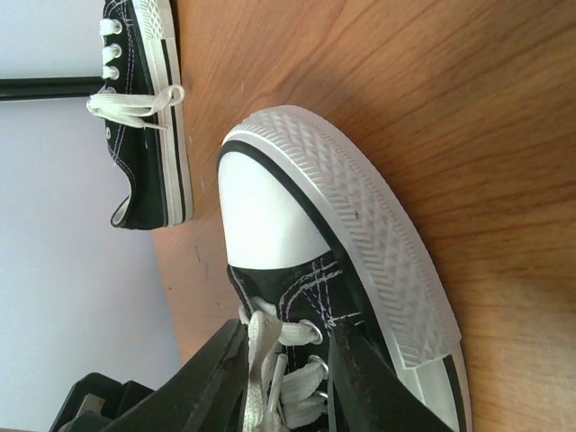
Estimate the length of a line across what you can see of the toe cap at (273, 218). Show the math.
Physical size ≈ 3.1 cm
Edges: (267, 171), (280, 267)
Size in pixels = √((280 − 267)² + (267 − 171)²) = 97 px
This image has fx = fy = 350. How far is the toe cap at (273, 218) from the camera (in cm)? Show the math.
Distance from the camera = focal length × physical size / size in pixels = 350 × 3.1 / 97 = 11.2 cm
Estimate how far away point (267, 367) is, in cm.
12.4
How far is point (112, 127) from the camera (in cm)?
28.9
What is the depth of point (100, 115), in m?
0.281
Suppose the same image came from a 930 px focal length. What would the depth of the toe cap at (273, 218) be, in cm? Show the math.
Distance from the camera = focal length × physical size / size in pixels = 930 × 3.1 / 97 = 29.7 cm
